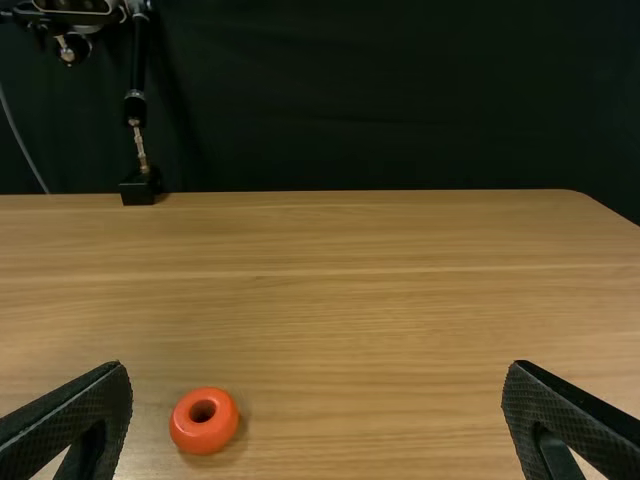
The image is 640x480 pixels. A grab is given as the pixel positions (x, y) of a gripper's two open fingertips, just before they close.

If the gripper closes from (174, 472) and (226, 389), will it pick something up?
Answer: Yes

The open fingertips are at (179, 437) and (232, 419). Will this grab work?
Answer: No

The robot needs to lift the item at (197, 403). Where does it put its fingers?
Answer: [[154, 446], [253, 411]]

